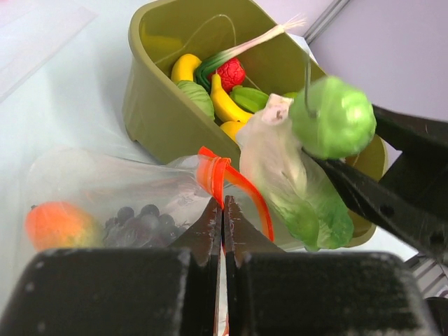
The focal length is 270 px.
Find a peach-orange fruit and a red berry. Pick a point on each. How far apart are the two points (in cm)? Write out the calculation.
Peach-orange fruit: pixel (57, 224), depth ~ 28.8 cm
Red berry: pixel (231, 72), depth ~ 48.5 cm
Difference in the image plane ~ 29.8 cm
Depth difference = 48.5 - 28.8 = 19.7 cm
Distance = sqrt(difference in the image plane**2 + depth difference**2) = sqrt(29.8**2 + 19.7**2) = 35.7 cm
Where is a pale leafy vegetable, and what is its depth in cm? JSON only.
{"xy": [294, 189], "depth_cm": 20.5}
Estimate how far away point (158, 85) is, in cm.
28.7
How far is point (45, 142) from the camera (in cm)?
34.7
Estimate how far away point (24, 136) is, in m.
0.34
